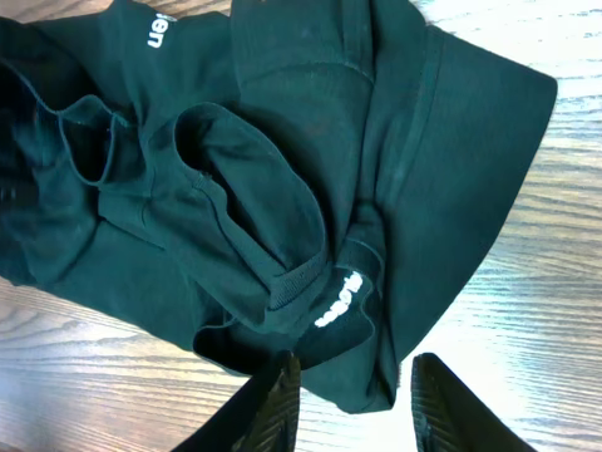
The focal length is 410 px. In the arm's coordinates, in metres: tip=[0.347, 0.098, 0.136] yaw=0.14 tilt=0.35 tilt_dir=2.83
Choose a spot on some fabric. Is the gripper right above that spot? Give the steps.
Fabric: pixel (272, 155)
Going straight down, the gripper lands at: (432, 225)
Gap right in the picture ≈ -0.082 m
Gap up in the picture ≈ 0.036 m
Picture right, in the arm's axes = (cos(yaw), sin(yaw)) = (cos(0.14), sin(0.14)) = (0.990, 0.140)
Picture up, in the arm's axes = (-sin(yaw), cos(yaw)) = (-0.140, 0.990)
Move = gap right × picture right + gap up × picture up = -0.082 × (0.990, 0.140) + 0.036 × (-0.140, 0.990) = (-0.086, 0.024) m
Target = tip + move = (0.347, 0.098) + (-0.086, 0.024) = (0.261, 0.122) m
Length of the move = √((-0.086)² + 0.024²) = 0.089 m
Lined up (within 0.02 m)? 0.089 ≥ 0.02, so no
